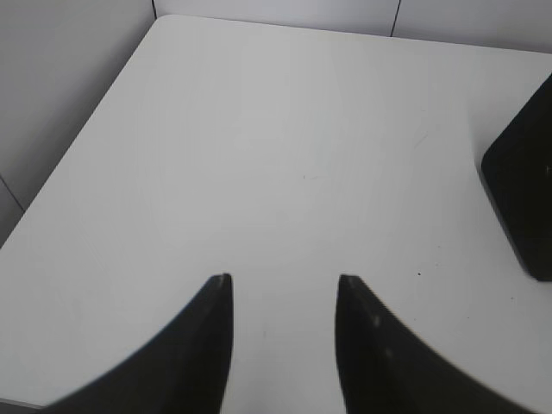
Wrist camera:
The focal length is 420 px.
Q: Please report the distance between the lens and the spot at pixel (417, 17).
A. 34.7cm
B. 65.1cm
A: B
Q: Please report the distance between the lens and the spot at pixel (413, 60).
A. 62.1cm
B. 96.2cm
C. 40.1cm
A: A
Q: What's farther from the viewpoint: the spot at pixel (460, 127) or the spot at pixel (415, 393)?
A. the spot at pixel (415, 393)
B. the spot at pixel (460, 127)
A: B
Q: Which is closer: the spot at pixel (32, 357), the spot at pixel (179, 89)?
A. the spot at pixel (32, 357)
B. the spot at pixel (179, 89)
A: A
